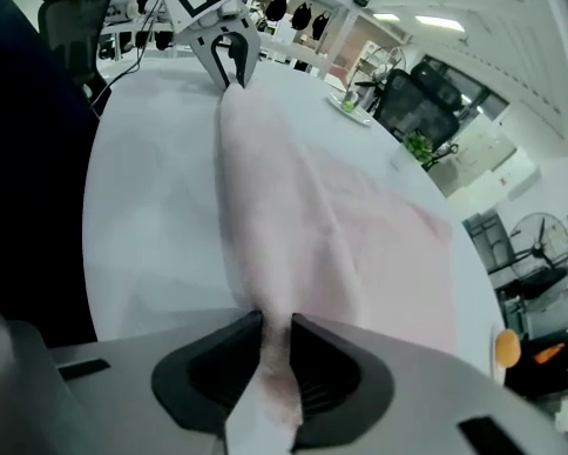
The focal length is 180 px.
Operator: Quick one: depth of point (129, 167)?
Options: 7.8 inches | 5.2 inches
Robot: 5.2 inches
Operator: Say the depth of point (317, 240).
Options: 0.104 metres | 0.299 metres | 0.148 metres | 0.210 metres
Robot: 0.148 metres
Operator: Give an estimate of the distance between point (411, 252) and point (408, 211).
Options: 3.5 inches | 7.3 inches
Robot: 3.5 inches
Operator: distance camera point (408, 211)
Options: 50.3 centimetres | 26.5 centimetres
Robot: 26.5 centimetres
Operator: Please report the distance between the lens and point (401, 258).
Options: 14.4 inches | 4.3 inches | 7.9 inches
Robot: 7.9 inches
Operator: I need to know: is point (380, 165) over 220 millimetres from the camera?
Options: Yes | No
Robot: Yes
